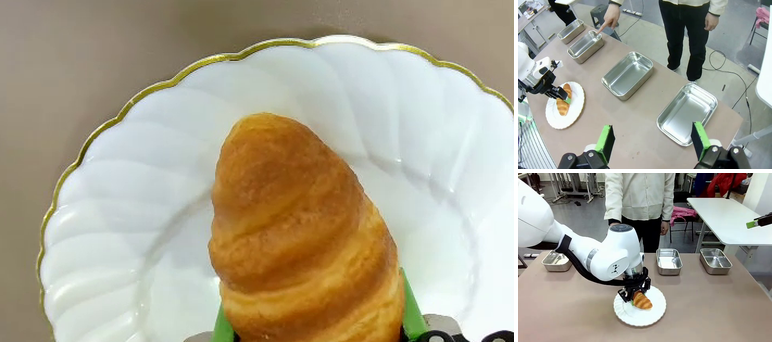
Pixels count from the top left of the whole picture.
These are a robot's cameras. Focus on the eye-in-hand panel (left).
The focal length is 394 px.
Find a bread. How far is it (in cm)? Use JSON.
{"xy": [300, 269], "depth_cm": 10.5}
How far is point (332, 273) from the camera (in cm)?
10.6
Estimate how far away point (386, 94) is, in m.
0.12
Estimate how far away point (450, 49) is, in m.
0.12
